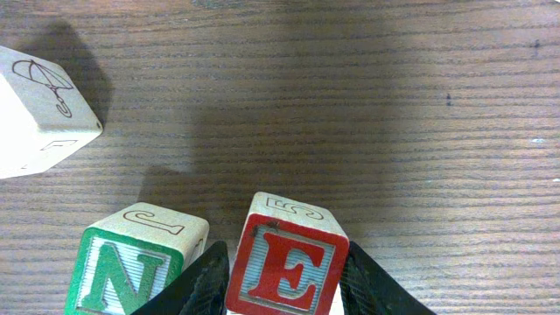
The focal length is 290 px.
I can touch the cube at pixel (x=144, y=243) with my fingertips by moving 3.7 centimeters left, 1.6 centimeters up and 1.1 centimeters back.
